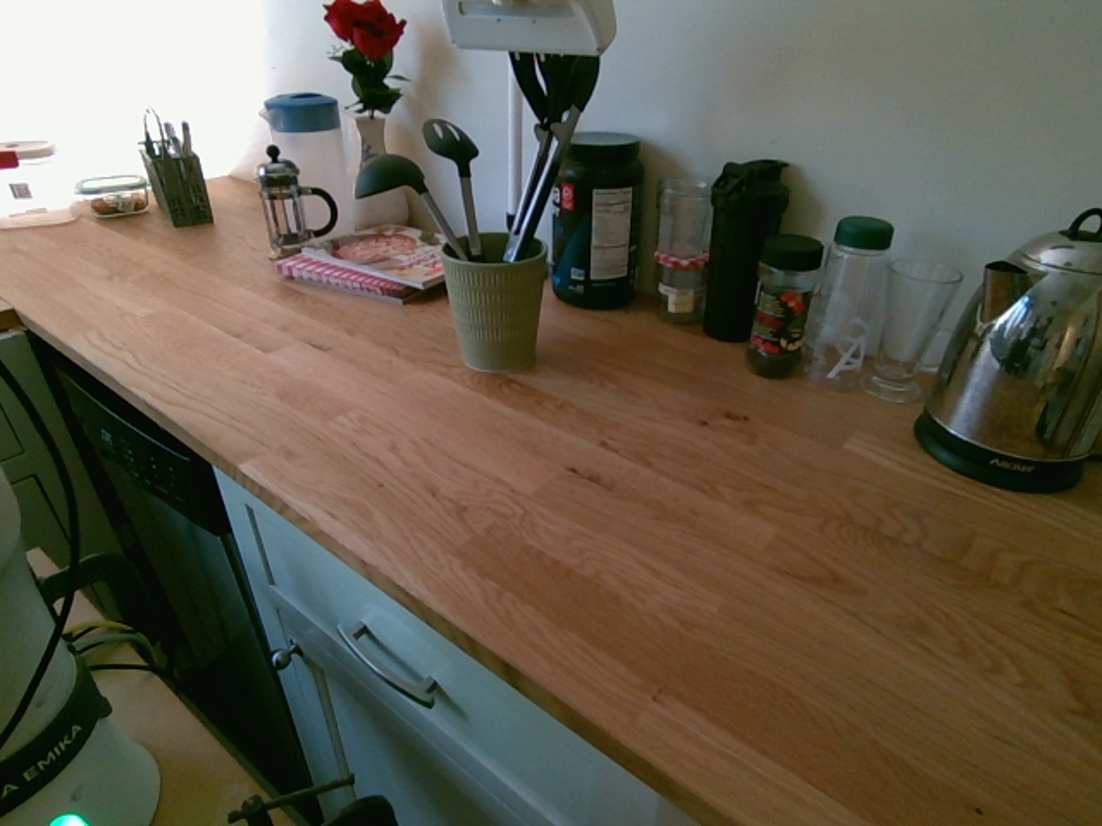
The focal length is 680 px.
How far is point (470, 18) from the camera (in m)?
0.742
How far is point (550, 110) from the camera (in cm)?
80.0
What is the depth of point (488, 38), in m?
0.752
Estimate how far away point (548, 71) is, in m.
0.757
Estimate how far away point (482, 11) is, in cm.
73.1
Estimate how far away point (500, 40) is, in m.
0.746
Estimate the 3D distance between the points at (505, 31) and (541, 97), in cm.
8.1
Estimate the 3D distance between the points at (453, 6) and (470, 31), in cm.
3.0
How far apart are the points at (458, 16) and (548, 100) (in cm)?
13.0
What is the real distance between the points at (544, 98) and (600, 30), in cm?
12.4
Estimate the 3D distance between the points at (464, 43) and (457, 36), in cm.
1.0
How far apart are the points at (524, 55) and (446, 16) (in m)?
0.096
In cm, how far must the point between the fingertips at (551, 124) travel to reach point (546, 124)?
0.8
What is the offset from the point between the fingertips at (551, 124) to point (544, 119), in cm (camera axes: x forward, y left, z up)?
-1.1, 0.8, 0.2
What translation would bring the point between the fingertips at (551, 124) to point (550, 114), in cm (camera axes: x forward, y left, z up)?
-2.6, 0.2, 0.1
